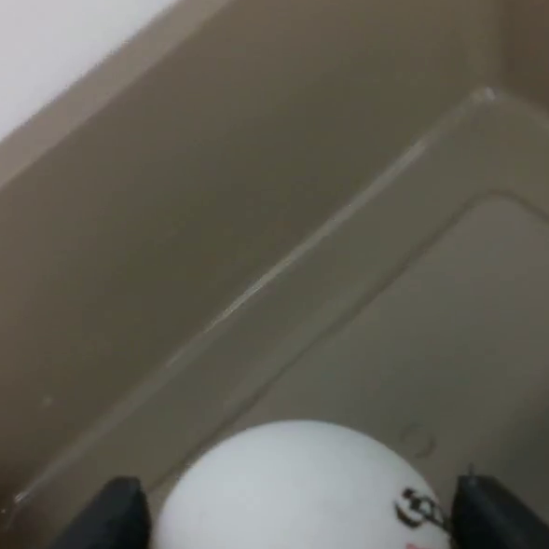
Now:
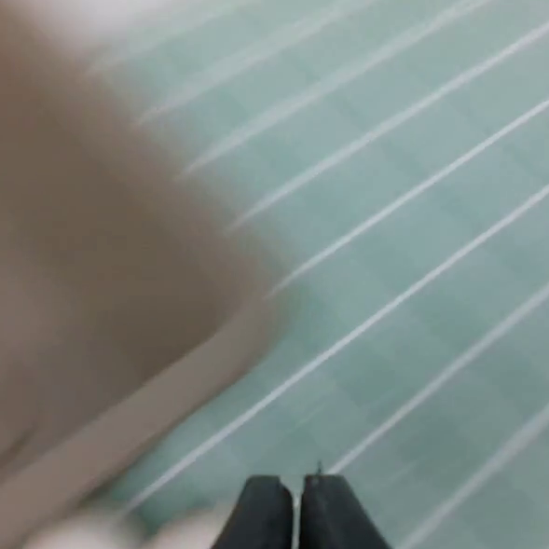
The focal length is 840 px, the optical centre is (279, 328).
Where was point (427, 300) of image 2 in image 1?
out of view
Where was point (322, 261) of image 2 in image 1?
out of view
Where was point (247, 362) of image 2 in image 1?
out of view
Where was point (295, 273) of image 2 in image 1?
out of view
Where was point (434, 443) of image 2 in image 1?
out of view
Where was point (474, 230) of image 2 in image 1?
out of view
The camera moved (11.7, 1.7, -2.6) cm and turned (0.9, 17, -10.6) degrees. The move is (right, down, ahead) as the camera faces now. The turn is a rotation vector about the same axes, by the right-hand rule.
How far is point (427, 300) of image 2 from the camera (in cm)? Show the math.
Match in image 1: out of view, so can't triangulate
Depth by eye ≈ 34.4 cm
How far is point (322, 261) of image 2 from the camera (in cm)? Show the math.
Match in image 1: out of view, so can't triangulate
Depth by eye ≈ 35.1 cm
